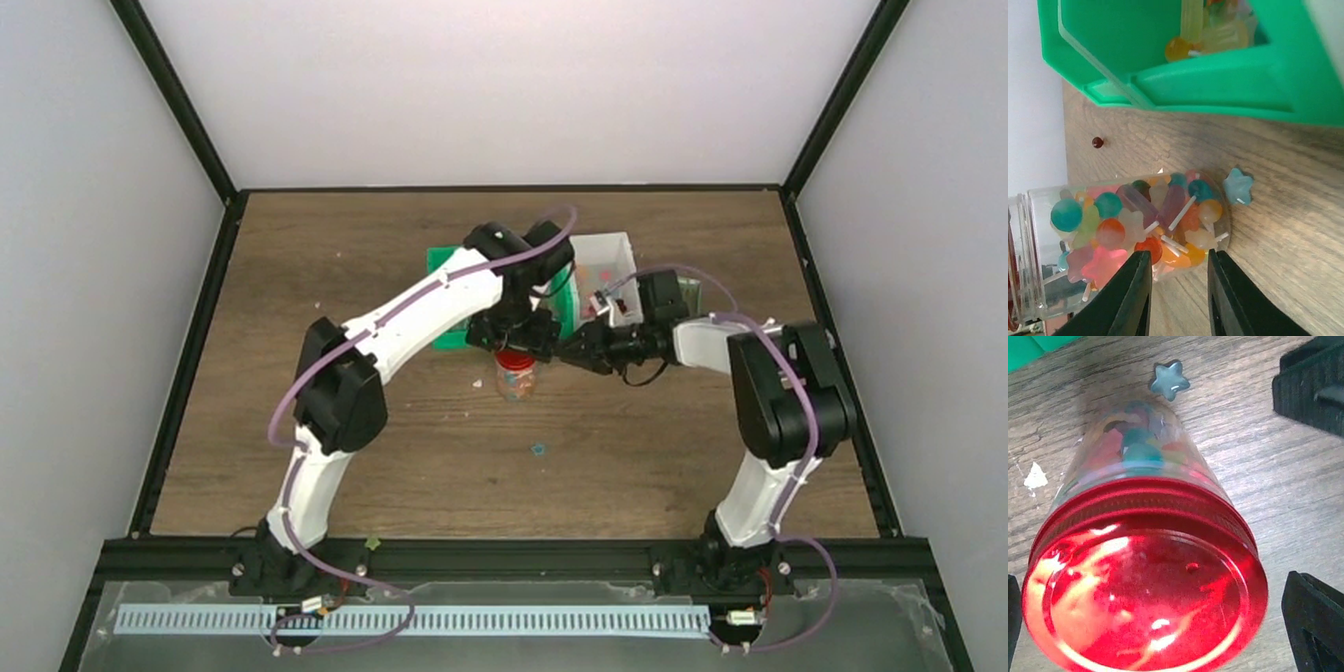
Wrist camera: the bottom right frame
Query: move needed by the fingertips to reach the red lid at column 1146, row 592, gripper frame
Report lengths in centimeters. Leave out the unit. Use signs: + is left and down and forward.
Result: (+0.2, -1.2, -1.2)
